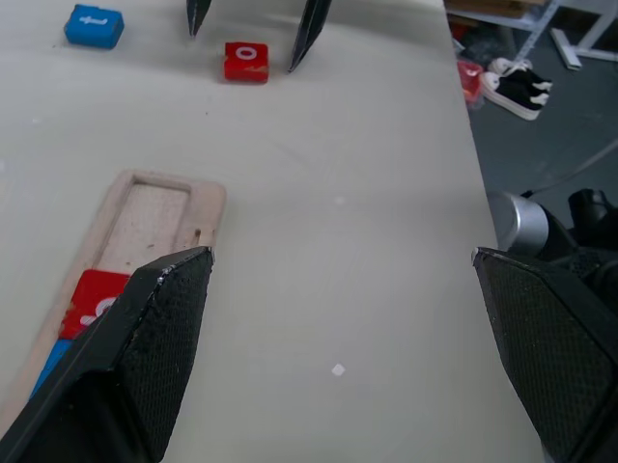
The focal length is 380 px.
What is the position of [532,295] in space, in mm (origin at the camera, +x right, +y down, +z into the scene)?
(45, 12, 75)

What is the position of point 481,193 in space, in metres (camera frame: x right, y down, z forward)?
(0.108, -0.025, 0.237)

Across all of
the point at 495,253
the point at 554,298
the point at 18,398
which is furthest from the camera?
the point at 18,398

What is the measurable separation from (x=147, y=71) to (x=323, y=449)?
24.1 centimetres

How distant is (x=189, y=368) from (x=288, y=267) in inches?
4.18

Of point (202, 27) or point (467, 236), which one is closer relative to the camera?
point (467, 236)

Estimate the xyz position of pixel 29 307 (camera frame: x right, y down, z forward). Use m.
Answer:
(-0.118, 0.031, 0.159)

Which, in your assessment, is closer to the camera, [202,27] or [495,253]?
[495,253]

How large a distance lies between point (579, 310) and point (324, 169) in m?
0.17

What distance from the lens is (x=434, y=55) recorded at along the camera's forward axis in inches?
12.10

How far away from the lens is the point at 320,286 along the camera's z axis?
185mm

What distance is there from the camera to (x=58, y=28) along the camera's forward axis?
0.841ft

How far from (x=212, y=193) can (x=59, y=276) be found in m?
0.08

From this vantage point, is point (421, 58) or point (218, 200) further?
point (421, 58)

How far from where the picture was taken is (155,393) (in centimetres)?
6.7

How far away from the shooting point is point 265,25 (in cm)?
28.4

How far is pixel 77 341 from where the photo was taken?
0.06 meters

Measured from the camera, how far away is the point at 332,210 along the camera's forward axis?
0.21 meters

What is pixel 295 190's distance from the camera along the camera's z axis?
21.2 cm

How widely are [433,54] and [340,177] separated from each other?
0.16 m

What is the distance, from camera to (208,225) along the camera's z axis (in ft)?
0.62

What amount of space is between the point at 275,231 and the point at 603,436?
0.15 m

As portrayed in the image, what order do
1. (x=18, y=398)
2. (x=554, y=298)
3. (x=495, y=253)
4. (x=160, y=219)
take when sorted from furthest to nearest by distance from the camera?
(x=160, y=219) > (x=18, y=398) > (x=495, y=253) > (x=554, y=298)
